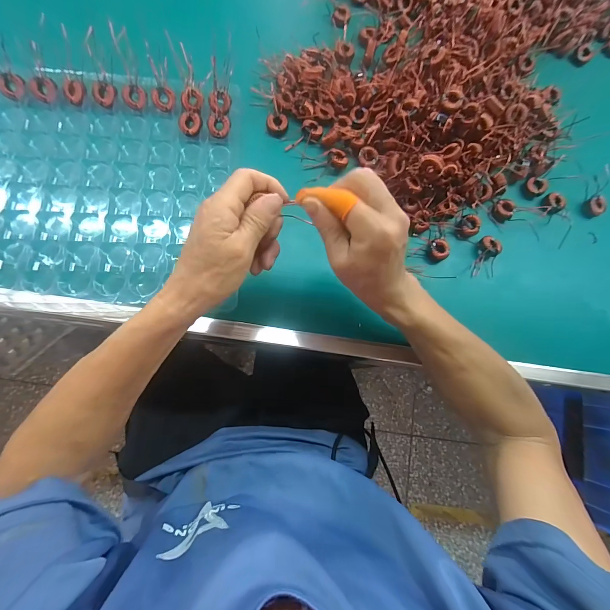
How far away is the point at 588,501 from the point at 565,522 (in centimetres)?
106.3

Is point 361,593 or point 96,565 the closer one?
point 361,593

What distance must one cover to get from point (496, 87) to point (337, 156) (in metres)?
0.25

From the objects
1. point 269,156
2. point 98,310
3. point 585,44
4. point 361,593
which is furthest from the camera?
point 585,44

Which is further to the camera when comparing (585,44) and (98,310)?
(585,44)

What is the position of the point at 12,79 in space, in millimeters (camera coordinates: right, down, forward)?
(-336, -259, 348)

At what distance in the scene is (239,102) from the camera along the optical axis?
1.272 ft

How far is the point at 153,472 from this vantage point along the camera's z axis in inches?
15.95

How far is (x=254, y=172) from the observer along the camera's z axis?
0.24 m

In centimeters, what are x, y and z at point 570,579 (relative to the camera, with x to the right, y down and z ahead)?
(16.5, 17.0, 18.8)

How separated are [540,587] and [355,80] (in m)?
0.53

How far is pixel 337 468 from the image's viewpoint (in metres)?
0.29

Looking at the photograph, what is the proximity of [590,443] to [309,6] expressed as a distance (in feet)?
4.21

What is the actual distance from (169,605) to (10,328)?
0.78 m

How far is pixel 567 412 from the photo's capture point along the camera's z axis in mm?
936

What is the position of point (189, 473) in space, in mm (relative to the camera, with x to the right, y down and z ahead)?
(-139, 204, 367)

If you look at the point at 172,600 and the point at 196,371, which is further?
the point at 196,371

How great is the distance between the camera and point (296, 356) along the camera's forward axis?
47.8 cm

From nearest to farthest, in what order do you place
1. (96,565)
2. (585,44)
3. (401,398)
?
1. (96,565)
2. (585,44)
3. (401,398)

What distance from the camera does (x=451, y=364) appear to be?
0.30 m

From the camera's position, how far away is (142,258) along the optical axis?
13.23 inches

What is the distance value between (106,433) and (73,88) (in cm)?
39.2

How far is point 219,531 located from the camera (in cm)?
24.1
